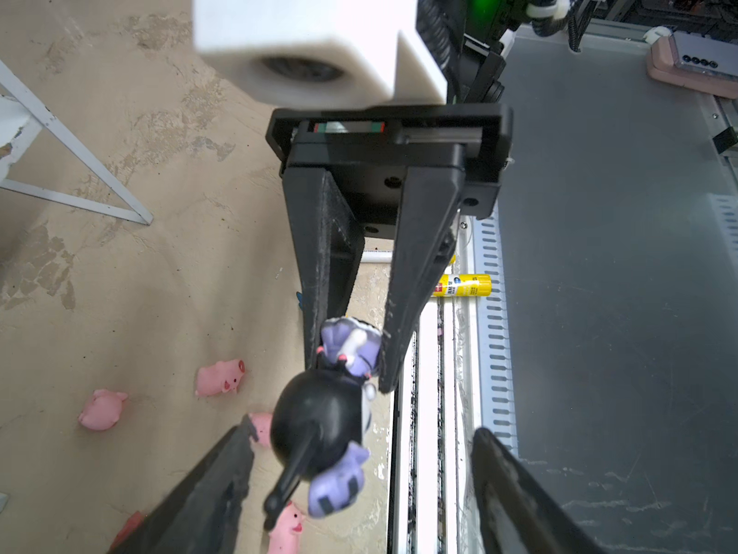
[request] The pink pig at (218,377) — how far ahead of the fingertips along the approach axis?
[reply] About 17.1 centimetres, forward only.
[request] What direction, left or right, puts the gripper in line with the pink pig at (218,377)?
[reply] Left, that's it.
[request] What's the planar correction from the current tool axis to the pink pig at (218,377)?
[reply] It's 14.0 centimetres to the left and 14.2 centimetres down.
